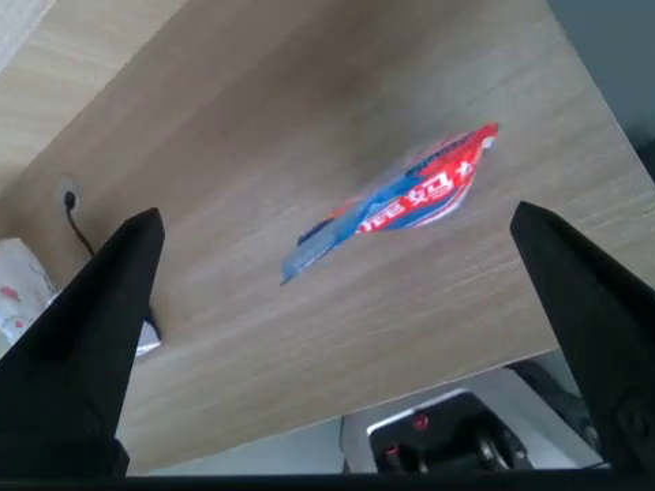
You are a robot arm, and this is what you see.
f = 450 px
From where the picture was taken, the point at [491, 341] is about 0.393 metres away.
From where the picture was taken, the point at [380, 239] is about 0.427 metres away.
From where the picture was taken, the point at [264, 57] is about 0.468 metres away.
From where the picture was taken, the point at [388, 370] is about 0.430 metres away.
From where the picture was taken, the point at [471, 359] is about 0.400 metres away.
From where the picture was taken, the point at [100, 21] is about 0.452 metres away.
